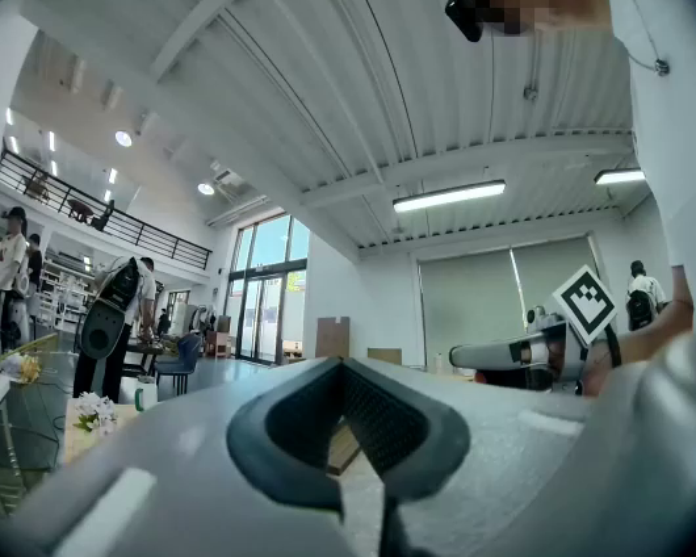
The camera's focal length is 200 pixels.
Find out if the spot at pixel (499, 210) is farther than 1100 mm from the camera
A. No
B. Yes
B.
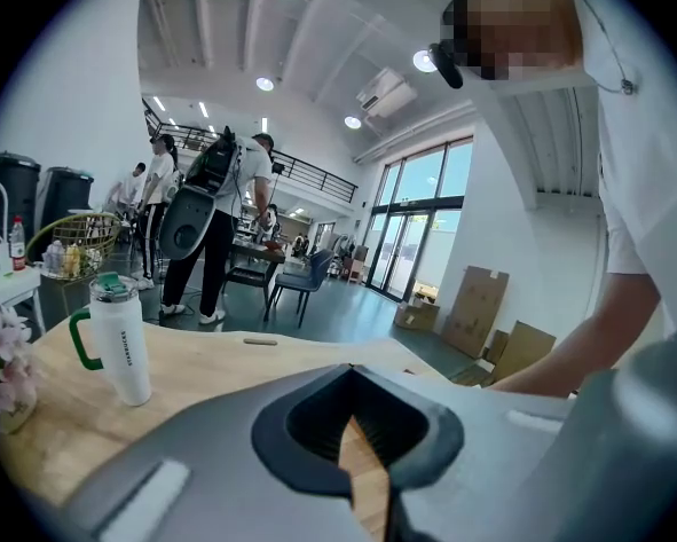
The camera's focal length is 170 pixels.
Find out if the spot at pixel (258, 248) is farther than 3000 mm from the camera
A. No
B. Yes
A.
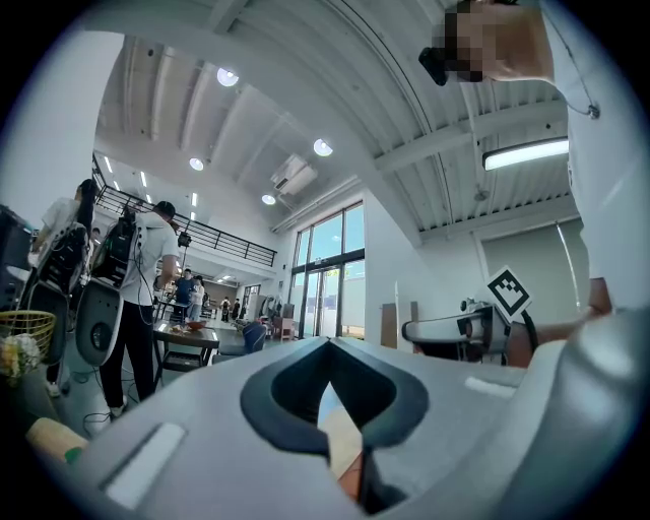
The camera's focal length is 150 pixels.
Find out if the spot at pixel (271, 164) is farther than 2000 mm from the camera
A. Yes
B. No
A.
